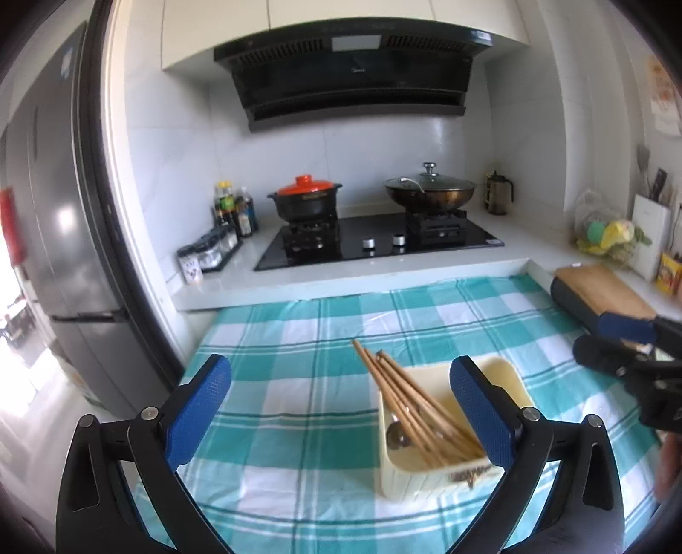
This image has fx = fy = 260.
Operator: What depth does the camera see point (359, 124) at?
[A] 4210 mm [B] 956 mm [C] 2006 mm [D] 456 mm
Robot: B
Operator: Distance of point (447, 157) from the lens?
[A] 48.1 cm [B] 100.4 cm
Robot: B
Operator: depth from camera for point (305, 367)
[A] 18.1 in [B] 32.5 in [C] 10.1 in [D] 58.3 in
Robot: A
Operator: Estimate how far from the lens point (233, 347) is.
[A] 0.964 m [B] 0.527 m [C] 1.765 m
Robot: B
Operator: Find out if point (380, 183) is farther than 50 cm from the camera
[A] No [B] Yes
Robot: B
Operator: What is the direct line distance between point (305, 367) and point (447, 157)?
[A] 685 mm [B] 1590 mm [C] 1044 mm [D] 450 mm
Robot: C
